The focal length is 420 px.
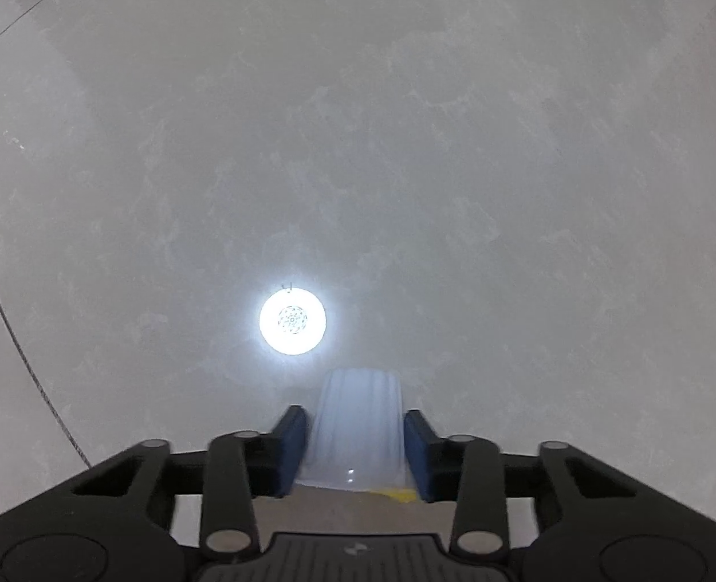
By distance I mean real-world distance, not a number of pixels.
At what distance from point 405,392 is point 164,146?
0.164m

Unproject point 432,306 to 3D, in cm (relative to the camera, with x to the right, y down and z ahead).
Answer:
(3.1, 0.6, 17.5)

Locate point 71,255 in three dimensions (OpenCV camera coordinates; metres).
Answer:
(-0.139, -0.019, 0.174)

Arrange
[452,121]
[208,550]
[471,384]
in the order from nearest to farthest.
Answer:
1. [208,550]
2. [471,384]
3. [452,121]

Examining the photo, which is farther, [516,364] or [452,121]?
[452,121]

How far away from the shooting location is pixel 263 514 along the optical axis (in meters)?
0.142

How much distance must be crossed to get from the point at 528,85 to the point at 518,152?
5.3cm

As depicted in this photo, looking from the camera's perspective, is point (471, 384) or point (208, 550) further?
point (471, 384)

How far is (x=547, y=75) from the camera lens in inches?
8.46

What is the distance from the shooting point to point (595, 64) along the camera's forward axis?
223 millimetres

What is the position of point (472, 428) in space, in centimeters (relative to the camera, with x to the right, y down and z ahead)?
(4.7, 5.5, 16.2)

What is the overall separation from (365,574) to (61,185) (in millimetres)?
231

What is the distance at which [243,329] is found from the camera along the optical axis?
16.9 cm

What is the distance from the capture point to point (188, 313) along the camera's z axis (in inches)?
6.67

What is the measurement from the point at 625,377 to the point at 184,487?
18.7 centimetres

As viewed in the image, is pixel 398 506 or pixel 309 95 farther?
pixel 309 95

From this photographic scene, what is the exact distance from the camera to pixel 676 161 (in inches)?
8.14

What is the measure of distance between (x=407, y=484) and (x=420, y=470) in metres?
0.015

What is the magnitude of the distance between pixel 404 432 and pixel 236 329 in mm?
82

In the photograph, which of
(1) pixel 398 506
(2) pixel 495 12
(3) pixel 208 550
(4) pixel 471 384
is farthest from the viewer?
(2) pixel 495 12

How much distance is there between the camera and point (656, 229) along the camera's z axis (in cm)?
19.2

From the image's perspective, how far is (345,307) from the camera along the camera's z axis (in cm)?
17.3

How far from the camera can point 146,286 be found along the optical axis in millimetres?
172
